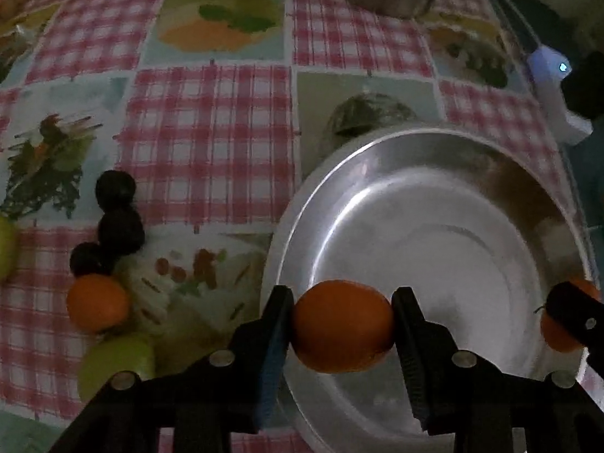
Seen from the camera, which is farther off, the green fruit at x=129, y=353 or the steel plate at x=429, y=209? steel plate
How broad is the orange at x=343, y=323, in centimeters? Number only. 3.3
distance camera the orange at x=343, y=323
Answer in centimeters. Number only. 10.1
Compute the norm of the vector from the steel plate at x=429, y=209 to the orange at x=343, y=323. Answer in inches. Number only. 5.6
